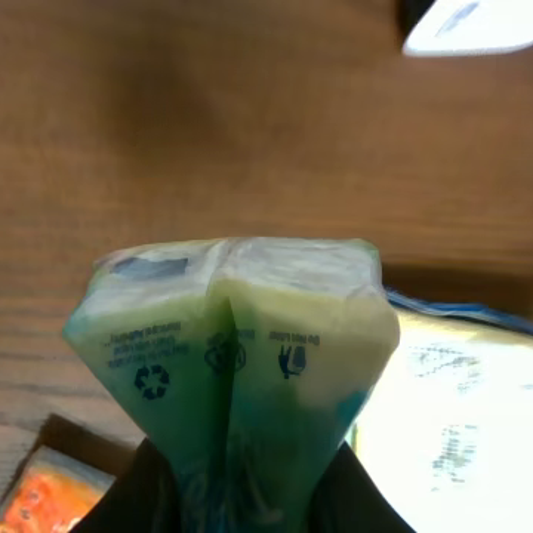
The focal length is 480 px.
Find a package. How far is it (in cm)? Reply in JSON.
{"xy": [243, 326], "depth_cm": 6.8}
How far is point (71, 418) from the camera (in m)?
0.234
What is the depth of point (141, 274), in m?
0.078
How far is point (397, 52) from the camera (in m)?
0.259
